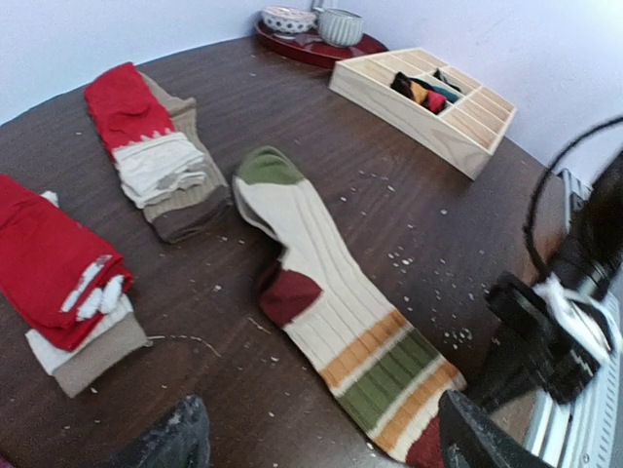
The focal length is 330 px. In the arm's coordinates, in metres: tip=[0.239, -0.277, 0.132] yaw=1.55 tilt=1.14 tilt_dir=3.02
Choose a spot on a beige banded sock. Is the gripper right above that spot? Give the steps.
Beige banded sock: at (111, 346)
Going straight down, the gripper lands at: (282, 442)
Offset right in the picture ≈ -0.122 m
Offset up in the picture ≈ 0.042 m
Picture right, in the arm's axes = (cos(yaw), sin(yaw)) = (cos(1.55), sin(1.55)) = (0.021, 1.000)
Picture up, in the arm's axes = (-sin(yaw), cos(yaw)) = (-1.000, 0.021)
Move = offset right * picture right + offset up * picture up = -0.122 * (0.021, 1.000) + 0.042 * (-1.000, 0.021) = (-0.045, -0.121) m
Goal = tip + move = (0.239, -0.277) + (-0.045, -0.121) = (0.194, -0.398) m
Length of the move = sqrt((-0.045)^2 + (-0.121)^2) = 0.129 m
Lined up (within 0.02 m)? 0.129 >= 0.02, so no
